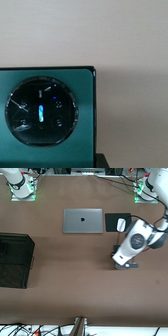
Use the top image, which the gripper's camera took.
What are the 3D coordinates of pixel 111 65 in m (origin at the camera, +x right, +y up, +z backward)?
(0.030, 0.021, -0.237)

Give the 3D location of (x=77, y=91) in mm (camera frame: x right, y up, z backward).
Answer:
(-4, -4, -130)

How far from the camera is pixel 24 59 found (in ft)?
0.73

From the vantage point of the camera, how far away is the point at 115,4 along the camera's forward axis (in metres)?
0.22

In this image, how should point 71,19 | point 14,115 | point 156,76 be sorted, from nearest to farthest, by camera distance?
point 14,115 < point 71,19 < point 156,76

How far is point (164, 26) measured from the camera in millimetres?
236

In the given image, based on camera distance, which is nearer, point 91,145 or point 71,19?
point 91,145

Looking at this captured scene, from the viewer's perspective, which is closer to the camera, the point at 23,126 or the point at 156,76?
the point at 23,126

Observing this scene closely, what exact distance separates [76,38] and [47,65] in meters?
0.04

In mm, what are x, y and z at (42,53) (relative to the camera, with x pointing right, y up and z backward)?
(-46, 33, -224)

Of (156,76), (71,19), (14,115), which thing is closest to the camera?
(14,115)

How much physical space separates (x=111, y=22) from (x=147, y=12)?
0.131 ft

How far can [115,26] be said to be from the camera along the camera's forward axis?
229mm

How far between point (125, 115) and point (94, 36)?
9.8cm

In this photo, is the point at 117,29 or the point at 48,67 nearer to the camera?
the point at 48,67

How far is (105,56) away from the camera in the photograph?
9.21 inches

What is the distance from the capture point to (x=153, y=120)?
0.26 m

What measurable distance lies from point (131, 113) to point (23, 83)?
0.532 feet

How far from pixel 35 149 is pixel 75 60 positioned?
0.407ft

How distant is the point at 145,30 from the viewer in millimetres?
234

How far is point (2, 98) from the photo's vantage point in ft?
0.41

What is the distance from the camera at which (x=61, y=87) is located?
0.413 ft

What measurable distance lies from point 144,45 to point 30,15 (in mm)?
130
